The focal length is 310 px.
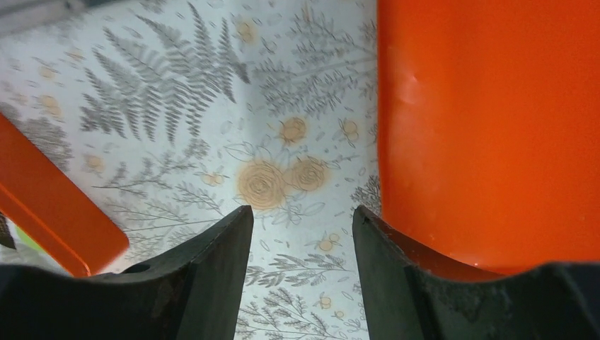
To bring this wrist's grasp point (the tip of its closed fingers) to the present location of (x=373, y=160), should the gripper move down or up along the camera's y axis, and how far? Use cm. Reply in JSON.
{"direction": "up", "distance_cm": 2.9}

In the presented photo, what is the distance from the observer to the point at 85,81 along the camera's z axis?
25.0cm

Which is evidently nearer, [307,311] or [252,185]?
[252,185]

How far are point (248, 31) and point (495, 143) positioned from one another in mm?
206

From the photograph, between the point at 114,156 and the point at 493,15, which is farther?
the point at 114,156

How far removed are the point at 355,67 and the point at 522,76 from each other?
0.120 m

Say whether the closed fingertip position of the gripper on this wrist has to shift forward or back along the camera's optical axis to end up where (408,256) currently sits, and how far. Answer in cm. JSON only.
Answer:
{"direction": "back", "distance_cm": 6.7}

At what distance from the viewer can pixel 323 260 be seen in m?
0.279

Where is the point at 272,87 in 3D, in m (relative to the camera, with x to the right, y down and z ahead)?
(-0.023, -0.067, 0.238)

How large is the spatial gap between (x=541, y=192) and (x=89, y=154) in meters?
0.383

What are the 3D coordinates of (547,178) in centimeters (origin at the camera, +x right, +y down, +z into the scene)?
(19.3, 0.4, 23.8)

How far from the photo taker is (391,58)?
22.3cm

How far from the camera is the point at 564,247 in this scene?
0.254 meters

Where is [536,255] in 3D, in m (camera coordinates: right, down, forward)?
(0.200, 0.070, 0.258)

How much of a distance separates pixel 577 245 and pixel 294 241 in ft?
0.782

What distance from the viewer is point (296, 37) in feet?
0.739

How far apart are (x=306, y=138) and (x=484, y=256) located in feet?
0.604

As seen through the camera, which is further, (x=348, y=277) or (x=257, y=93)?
(x=348, y=277)

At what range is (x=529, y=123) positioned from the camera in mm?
227

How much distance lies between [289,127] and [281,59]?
0.051m

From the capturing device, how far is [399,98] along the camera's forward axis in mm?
231

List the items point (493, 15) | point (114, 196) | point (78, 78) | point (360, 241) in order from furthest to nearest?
point (114, 196), point (78, 78), point (493, 15), point (360, 241)

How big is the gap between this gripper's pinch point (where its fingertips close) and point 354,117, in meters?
0.116

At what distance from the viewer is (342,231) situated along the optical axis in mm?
269

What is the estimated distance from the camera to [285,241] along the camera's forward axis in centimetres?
27.7

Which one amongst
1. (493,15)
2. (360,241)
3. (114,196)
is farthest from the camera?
(114,196)

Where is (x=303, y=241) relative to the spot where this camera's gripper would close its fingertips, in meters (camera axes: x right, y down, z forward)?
(0.002, 0.043, 0.126)
